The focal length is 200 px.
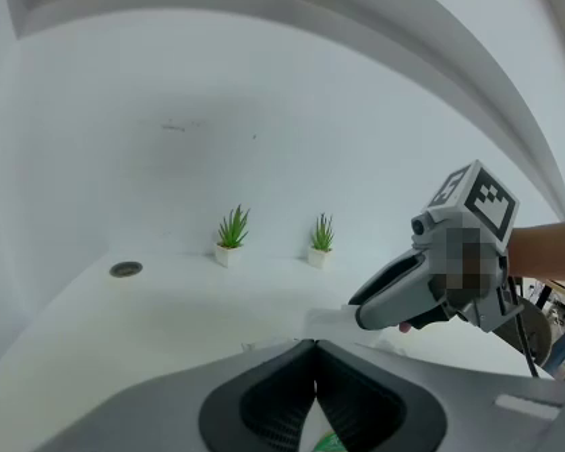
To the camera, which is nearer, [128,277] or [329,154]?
[128,277]

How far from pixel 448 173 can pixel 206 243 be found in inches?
31.67

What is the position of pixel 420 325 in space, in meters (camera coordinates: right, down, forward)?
(0.150, 0.110, 0.177)

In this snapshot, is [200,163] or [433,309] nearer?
[433,309]

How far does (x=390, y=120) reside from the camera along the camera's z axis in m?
0.489

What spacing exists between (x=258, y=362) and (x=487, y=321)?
8.43 inches

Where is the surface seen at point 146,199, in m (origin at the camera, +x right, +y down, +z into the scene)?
(-0.308, -0.064, 0.429)

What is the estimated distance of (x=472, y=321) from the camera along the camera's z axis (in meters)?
0.134

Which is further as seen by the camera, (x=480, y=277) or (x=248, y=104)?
(x=248, y=104)

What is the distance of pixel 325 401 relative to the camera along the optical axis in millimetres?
85

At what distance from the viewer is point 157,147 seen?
0.408 meters

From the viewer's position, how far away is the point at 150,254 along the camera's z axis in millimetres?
451

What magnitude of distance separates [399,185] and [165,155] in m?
0.619

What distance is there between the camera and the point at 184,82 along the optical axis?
0.384 metres

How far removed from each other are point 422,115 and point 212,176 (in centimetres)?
62.7

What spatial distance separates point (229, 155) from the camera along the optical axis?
444 mm

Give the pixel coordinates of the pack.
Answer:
(329,443)

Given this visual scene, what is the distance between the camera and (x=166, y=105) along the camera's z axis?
39.0 centimetres
